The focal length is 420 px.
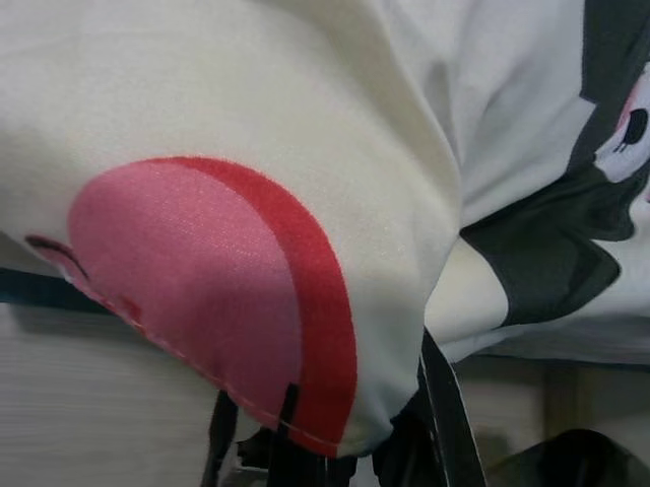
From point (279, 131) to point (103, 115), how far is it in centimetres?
2.6

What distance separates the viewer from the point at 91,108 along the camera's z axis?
62mm

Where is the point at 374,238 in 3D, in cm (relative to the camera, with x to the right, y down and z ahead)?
(0.7, -0.1, 6.3)

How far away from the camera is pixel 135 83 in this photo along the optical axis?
63mm

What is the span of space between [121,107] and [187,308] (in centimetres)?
3.2

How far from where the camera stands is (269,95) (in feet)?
0.222

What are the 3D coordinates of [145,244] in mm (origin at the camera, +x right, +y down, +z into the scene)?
(-27, 0, 63)

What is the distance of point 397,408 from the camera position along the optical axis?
68 millimetres

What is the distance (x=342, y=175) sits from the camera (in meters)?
0.065

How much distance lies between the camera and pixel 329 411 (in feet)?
0.206

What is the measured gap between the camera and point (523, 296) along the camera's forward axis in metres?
0.122

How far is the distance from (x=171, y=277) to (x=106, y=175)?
1.8 cm

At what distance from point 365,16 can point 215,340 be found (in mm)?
59

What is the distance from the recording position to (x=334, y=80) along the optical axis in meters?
0.074

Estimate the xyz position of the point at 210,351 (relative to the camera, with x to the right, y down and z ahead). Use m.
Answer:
(-0.019, 0.017, 0.066)

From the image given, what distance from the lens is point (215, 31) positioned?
7.0 cm
